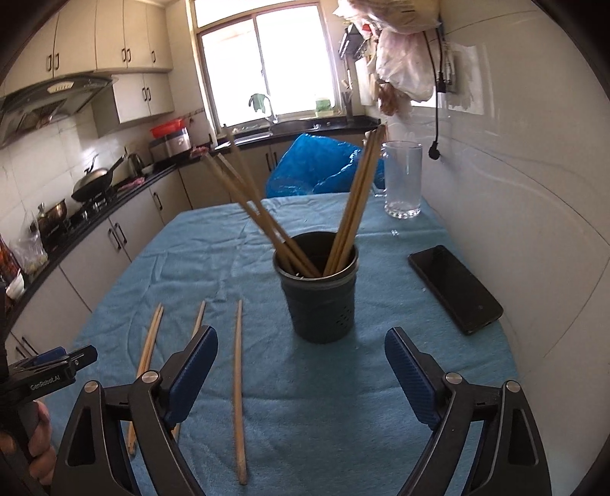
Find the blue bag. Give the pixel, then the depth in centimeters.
(316,168), 80.2 cm
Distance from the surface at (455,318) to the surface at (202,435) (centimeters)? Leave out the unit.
31.4
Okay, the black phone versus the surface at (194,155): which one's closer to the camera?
black phone
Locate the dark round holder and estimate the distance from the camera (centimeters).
(318,289), 19.8 cm
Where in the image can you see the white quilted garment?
can't see any white quilted garment
